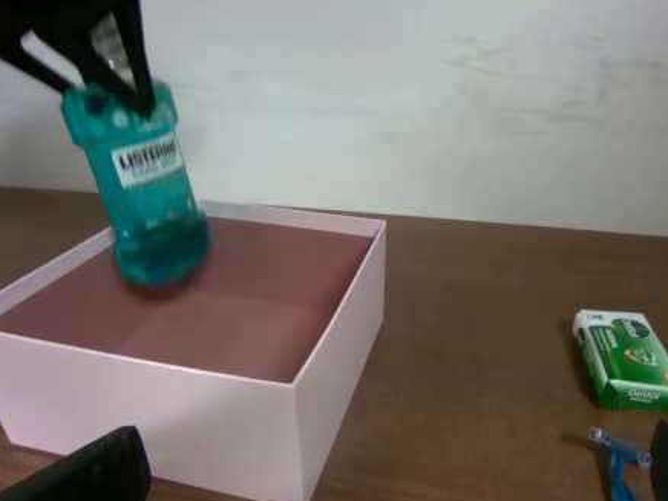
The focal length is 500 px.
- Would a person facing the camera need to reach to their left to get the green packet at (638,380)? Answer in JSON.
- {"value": "yes"}
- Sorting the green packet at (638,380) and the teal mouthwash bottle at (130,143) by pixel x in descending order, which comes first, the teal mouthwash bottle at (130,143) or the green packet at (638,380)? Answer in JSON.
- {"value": "the green packet"}
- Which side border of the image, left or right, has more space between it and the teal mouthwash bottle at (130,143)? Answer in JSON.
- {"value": "right"}
